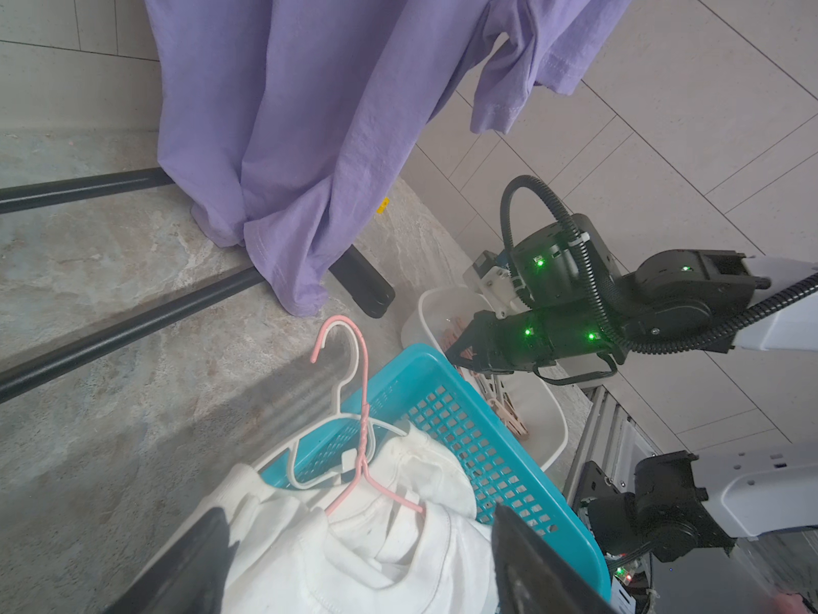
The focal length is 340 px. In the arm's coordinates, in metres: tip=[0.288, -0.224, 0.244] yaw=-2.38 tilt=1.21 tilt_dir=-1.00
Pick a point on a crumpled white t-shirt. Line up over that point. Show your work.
Crumpled white t-shirt: pixel (288, 552)
Going straight down, the gripper lands at: (264, 564)
Gap right in the image ≈ 0.012 m
Gap up in the image ≈ 0.005 m
Image right, in the arm's axes = (cos(yaw), sin(yaw)) = (cos(-2.38), sin(-2.38)) = (-0.724, -0.690)
Image up, in the arm's axes = (-sin(yaw), cos(yaw)) = (0.690, -0.724)
Move = gap right × image right + gap up × image up = 0.012 × (-0.724, -0.690) + 0.005 × (0.690, -0.724) = (-0.005, -0.012) m
Goal = tip + move = (0.288, -0.224) + (-0.005, -0.012) = (0.283, -0.236) m
Length of the move = √((-0.005)² + (-0.012)²) = 0.013 m
Lined up before the move (within 0.02 m)? 0.013 < 0.02, so yes
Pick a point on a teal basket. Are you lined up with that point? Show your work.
Teal basket: pixel (448, 426)
Going straight down, the gripper lands at: (264, 564)
Gap right in the image ≈ 0.184 m
Gap up in the image ≈ 0.126 m
Image right, in the arm's axes = (cos(yaw), sin(yaw)) = (cos(-2.38), sin(-2.38)) = (-0.724, -0.690)
Image up, in the arm's axes = (-sin(yaw), cos(yaw)) = (0.690, -0.724)
Move = gap right × image right + gap up × image up = 0.184 × (-0.724, -0.690) + 0.126 × (0.690, -0.724) = (-0.046, -0.218) m
Goal = tip + move = (0.288, -0.224) + (-0.046, -0.218) = (0.242, -0.442) m
Length of the move = √((-0.046)² + (-0.218)²) = 0.223 m
Lined up (within 0.02 m)? 0.223 ≥ 0.02, so no
